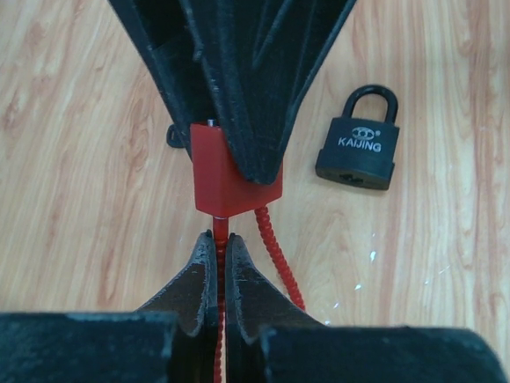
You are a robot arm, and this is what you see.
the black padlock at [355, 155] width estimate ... 0.051 meters.
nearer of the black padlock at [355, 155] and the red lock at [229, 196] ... The red lock.
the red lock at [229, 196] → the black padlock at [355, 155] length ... 0.194 meters.
